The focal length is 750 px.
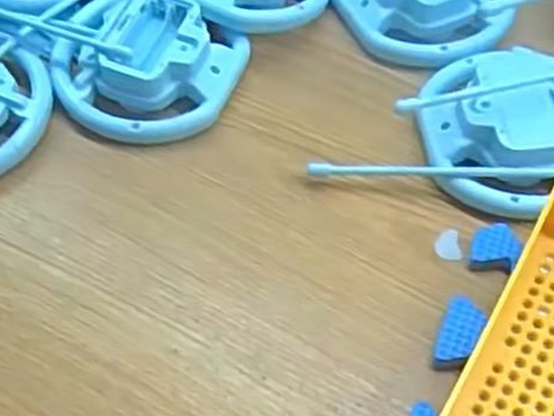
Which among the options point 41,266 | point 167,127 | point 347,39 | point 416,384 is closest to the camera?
point 416,384

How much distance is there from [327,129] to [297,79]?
4.1cm

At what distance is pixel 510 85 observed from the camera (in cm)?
38.8

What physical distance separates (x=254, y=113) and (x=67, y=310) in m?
0.15

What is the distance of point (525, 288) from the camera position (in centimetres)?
32.8

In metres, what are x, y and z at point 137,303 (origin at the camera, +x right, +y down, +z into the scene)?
(-0.064, 0.044, 0.339)

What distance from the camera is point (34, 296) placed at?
1.112 feet

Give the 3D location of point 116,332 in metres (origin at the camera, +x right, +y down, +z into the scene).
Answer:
(-0.071, 0.056, 0.328)

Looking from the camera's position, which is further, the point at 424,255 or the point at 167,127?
the point at 167,127

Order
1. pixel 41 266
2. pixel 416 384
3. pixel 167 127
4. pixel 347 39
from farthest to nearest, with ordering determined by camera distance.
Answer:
1. pixel 347 39
2. pixel 167 127
3. pixel 41 266
4. pixel 416 384

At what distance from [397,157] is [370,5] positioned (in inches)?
4.15

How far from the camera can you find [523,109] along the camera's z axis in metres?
0.38

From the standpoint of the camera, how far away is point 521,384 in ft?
0.98

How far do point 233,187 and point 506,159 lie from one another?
0.13 m

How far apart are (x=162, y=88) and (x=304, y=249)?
0.389 feet

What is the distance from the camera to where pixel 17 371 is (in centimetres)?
31.3

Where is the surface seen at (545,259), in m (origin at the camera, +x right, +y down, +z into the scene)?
(0.120, 0.024, 0.337)

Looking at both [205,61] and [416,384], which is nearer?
[416,384]

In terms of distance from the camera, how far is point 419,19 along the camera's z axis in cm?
44.4

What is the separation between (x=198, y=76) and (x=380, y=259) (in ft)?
0.45

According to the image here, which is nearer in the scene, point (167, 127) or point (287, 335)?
point (287, 335)

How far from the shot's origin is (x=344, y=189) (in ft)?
1.26

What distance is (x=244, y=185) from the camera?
1.249 ft
